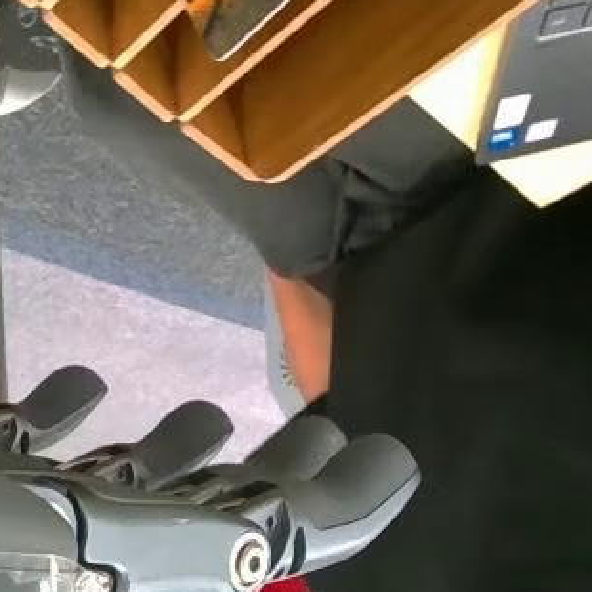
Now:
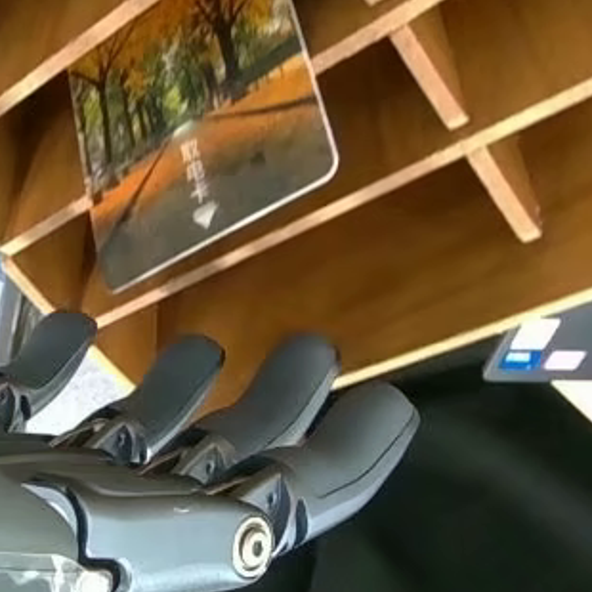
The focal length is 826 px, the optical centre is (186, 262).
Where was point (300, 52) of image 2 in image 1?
out of view
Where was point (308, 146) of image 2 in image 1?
out of view
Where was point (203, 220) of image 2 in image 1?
out of view
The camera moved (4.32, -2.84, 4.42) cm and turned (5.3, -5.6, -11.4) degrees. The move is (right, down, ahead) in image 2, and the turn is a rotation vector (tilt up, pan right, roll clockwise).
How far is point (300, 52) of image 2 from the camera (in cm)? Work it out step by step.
Match in image 1: out of view, so can't triangulate
Depth by eye ≈ 12.2 cm
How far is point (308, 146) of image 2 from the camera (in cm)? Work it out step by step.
Match in image 1: out of view, so can't triangulate
Depth by eye ≈ 11.6 cm
